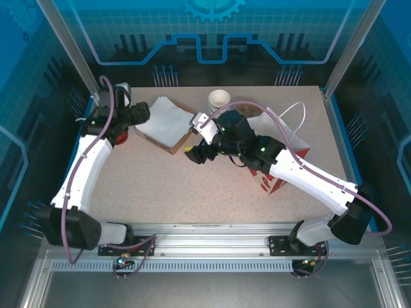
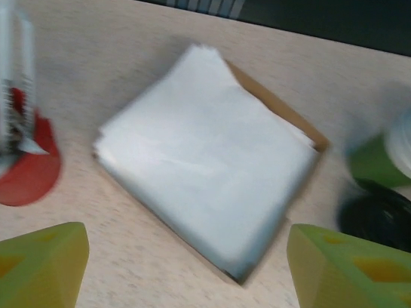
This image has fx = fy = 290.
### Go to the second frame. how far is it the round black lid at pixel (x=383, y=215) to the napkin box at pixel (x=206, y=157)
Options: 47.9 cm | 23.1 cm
23.1 cm

